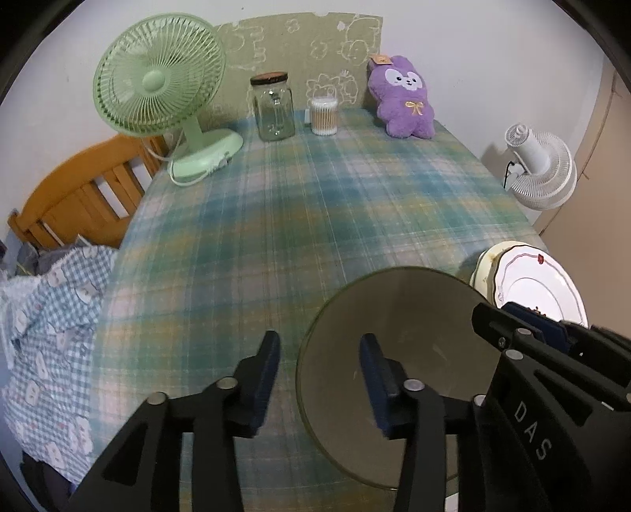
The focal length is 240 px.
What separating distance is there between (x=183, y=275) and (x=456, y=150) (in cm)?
56.7

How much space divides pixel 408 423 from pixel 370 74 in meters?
0.65

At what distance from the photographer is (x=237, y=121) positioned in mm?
488

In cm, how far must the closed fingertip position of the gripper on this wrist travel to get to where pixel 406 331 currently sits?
5.7

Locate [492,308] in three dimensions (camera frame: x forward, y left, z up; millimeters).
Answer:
(104, -93, -18)

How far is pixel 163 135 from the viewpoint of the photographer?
18.13 inches

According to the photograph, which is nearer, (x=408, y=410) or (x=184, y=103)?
(x=408, y=410)

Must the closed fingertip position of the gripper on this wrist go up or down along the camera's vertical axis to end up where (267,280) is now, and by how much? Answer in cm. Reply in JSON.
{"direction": "up", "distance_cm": 2.8}

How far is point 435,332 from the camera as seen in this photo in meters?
0.14

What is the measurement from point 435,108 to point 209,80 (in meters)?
0.58

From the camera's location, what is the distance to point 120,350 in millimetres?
213

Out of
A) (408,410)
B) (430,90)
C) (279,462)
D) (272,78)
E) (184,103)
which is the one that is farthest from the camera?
(430,90)

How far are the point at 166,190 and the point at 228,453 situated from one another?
1.527 ft

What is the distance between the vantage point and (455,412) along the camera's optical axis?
6.2cm

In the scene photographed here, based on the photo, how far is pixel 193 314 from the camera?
0.788 ft

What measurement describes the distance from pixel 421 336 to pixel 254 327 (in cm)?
15.8

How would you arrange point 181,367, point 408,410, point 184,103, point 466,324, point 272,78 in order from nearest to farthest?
point 408,410 → point 466,324 → point 181,367 → point 184,103 → point 272,78

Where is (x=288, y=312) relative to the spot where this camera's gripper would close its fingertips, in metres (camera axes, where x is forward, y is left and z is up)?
(0.109, 0.029, -0.003)

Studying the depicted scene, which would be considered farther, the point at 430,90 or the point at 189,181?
the point at 430,90

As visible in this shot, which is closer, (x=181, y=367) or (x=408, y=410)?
(x=408, y=410)

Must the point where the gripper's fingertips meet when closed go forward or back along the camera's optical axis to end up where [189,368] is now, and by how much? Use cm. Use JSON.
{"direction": "forward", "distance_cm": 7.8}

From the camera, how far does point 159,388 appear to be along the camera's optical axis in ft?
0.64

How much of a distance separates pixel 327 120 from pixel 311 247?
303 millimetres

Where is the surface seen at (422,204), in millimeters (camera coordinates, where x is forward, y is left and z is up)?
(319, -152, 103)

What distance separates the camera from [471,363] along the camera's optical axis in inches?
5.06

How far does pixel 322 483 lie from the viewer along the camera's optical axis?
5.94 inches

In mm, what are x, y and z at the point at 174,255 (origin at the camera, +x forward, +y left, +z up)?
(285, 193, 26)
